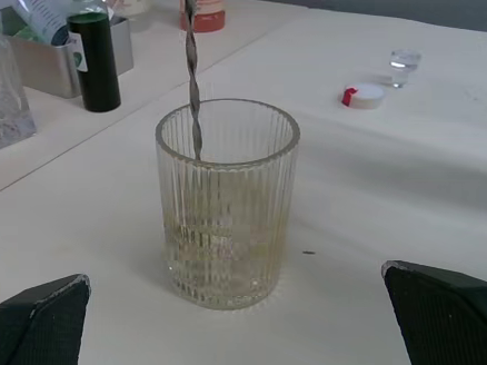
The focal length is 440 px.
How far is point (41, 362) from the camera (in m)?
0.072
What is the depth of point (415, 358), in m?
0.089
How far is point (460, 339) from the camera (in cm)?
7.3
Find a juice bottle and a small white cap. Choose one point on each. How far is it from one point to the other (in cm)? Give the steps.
Juice bottle: pixel (210, 19), depth: about 59.3 cm
Small white cap: pixel (360, 95), depth: about 41.7 cm
Difference in the image plane: about 21.2 cm
Depth difference = 59.3 - 41.7 = 17.6 cm
Total distance = sqrt(difference in the image plane^2 + depth difference^2) = sqrt(21.2^2 + 17.6^2) = 27.6 cm
